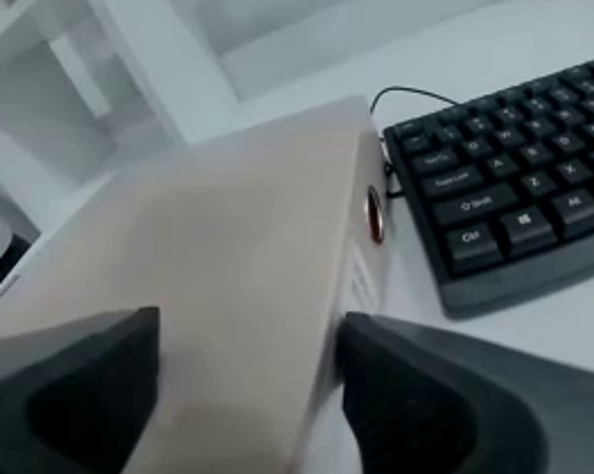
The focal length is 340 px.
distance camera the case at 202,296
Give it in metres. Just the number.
0.116
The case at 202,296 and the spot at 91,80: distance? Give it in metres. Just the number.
0.671
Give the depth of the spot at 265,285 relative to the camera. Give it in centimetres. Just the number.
11.2
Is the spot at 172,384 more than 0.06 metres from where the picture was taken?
Yes
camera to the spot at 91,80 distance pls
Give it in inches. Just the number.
22.1
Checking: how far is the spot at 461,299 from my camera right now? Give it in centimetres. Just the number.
13.9
